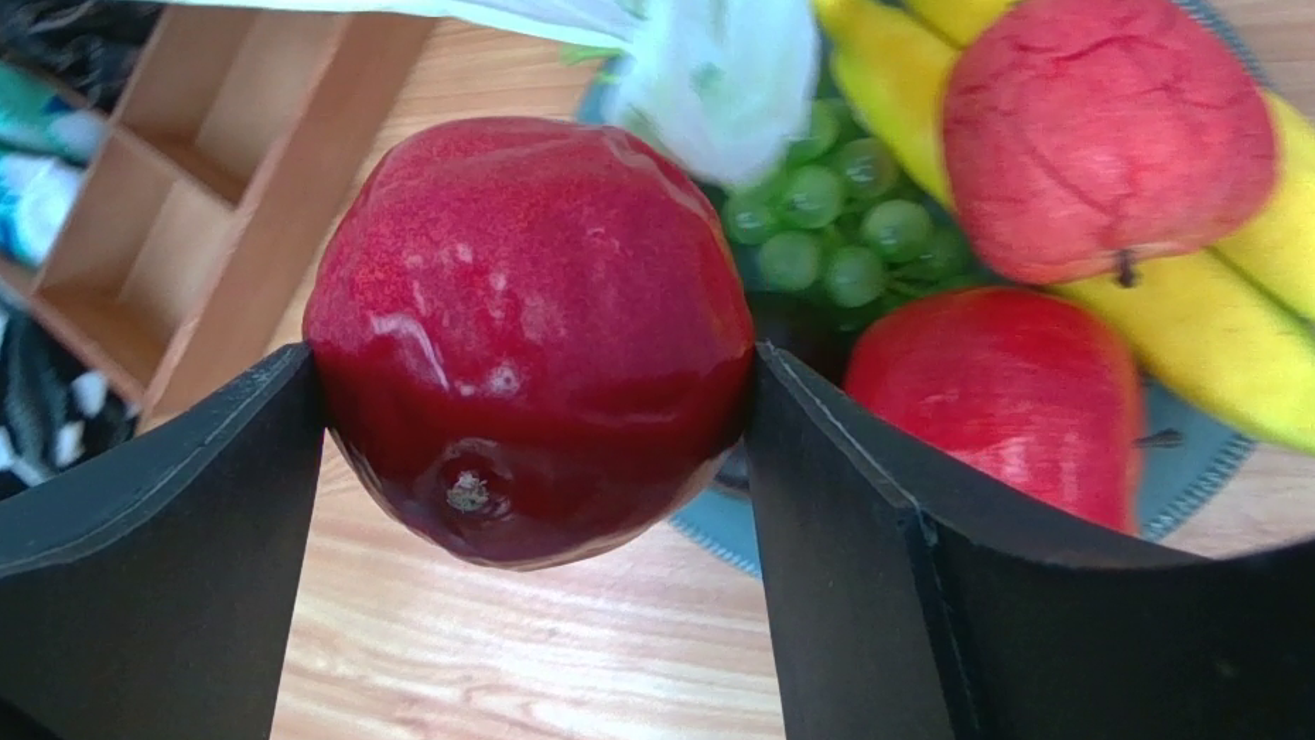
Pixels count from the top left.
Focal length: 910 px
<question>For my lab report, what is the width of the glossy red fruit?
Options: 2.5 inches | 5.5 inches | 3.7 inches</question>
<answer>2.5 inches</answer>
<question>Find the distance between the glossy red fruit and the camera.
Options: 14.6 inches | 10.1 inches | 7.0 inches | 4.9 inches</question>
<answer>4.9 inches</answer>
